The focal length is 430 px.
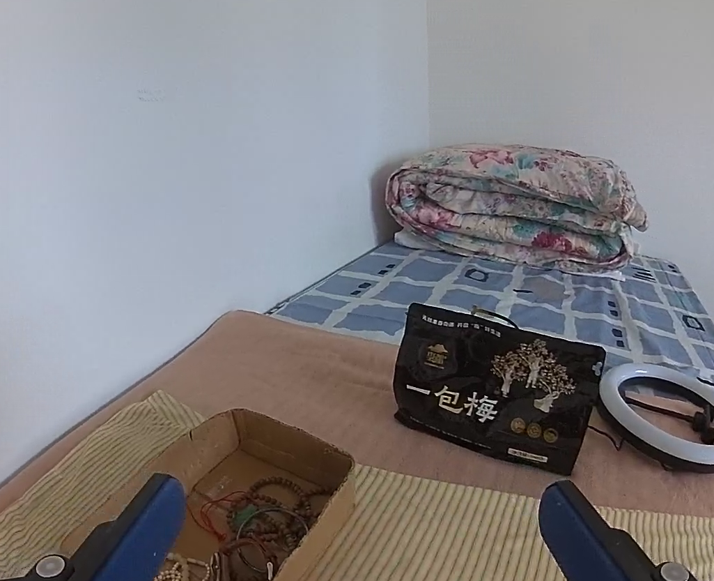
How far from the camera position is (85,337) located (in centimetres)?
52.3

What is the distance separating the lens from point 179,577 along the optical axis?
288mm

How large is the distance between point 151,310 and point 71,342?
152mm

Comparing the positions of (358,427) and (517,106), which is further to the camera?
(517,106)

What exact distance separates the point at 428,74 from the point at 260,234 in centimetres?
111.5

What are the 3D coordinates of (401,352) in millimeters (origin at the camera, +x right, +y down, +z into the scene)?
(53, 73, 504)

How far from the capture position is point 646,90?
1.172 m

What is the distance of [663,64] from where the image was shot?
1.099m

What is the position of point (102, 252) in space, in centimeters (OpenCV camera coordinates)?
(-36.0, -6.6, 53.4)

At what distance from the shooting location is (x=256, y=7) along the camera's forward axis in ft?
2.285

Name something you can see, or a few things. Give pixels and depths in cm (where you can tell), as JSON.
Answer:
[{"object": "black snack bag", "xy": [494, 402], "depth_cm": 45.1}, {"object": "watch", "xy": [244, 566], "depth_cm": 31.3}, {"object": "white ring light", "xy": [672, 420]}, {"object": "folded floral quilt", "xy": [515, 210], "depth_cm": 112.8}, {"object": "shallow cardboard box", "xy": [317, 538], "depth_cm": 31.3}]

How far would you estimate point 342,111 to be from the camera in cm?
104.2

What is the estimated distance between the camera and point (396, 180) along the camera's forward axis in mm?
1208

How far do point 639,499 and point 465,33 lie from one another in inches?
63.60

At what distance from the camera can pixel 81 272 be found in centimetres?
50.7

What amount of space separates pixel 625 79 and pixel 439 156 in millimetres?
834
